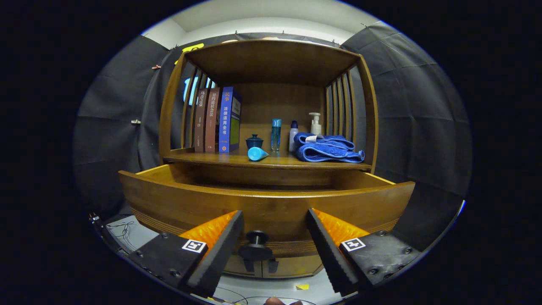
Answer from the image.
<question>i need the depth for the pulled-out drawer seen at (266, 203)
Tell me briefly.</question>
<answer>Around 14.7 cm.</answer>
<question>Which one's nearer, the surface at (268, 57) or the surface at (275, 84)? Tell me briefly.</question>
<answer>The surface at (268, 57) is nearer the lens.</answer>
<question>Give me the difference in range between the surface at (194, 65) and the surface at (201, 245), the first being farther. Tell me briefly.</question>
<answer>That's about 26.9 cm.</answer>
